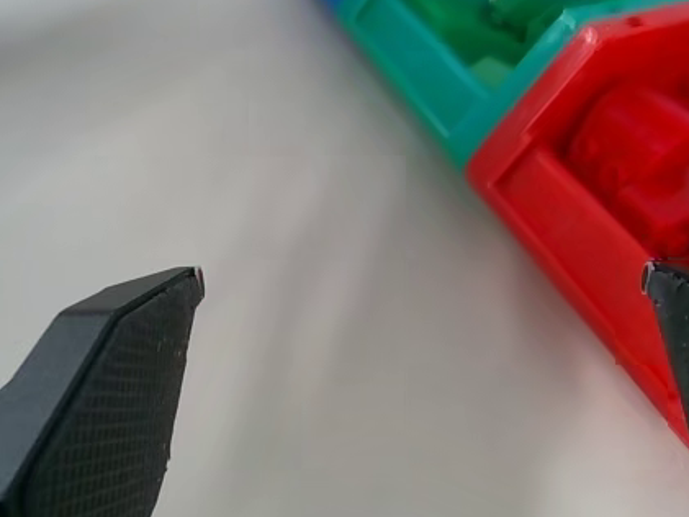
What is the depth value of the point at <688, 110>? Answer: 227 mm, roughly.
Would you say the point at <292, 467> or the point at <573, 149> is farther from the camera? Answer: The point at <573, 149> is more distant.
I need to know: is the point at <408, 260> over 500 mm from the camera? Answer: no
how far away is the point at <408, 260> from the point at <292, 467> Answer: About 87 mm apart.
